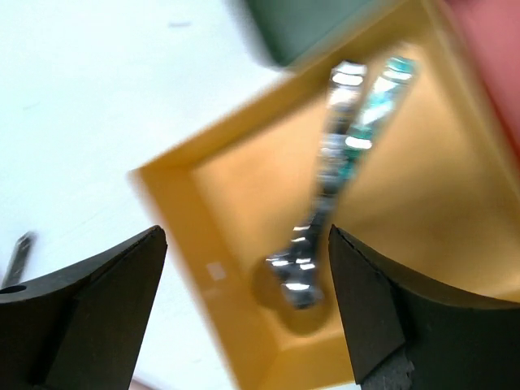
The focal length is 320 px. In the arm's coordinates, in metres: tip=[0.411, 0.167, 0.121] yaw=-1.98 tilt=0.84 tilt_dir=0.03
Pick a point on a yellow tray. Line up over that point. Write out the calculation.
Yellow tray: pixel (432, 199)
Where the gripper would land: (311, 203)
Gap right in the image: about 0.082 m
Gap up in the image: about 0.007 m
Image right, in the arm's axes = (cos(yaw), sin(yaw)) = (cos(-1.98), sin(-1.98)) = (-0.398, -0.917)
Image up, in the arm's axes = (-sin(yaw), cos(yaw)) = (0.917, -0.398)
Move = gap right * image right + gap up * image up = 0.082 * (-0.398, -0.917) + 0.007 * (0.917, -0.398) = (-0.026, -0.078) m
Goal = tip + move = (0.411, 0.167) + (-0.026, -0.078) = (0.385, 0.089) m
Distance to move = sqrt((-0.026)^2 + (-0.078)^2) = 0.082 m
Already lined up (within 0.02 m)? 0.082 >= 0.02, so no
